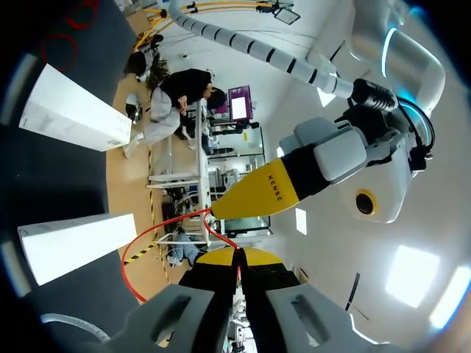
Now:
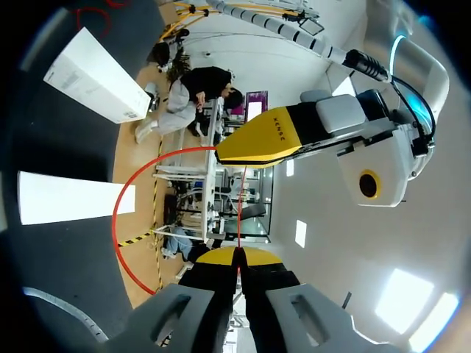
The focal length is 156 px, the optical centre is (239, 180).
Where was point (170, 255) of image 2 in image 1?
[176, 262]
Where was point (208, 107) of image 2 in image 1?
[192, 109]
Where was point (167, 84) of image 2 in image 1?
[147, 92]
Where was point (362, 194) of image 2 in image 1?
[359, 211]
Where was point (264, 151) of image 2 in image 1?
[263, 211]
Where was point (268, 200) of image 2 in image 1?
hidden
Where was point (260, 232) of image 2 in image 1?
[261, 224]
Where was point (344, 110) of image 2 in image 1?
[345, 152]
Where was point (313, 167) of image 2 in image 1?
hidden
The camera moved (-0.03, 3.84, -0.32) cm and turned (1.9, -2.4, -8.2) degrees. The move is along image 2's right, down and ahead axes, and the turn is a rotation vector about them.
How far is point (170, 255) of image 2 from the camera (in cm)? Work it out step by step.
In image 1: (176, 262)
Lens distortion: too large to triangulate
Depth ~ 190.5 cm
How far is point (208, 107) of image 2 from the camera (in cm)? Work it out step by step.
In image 1: (192, 109)
Lens distortion: too large to triangulate
Depth ~ 239.9 cm
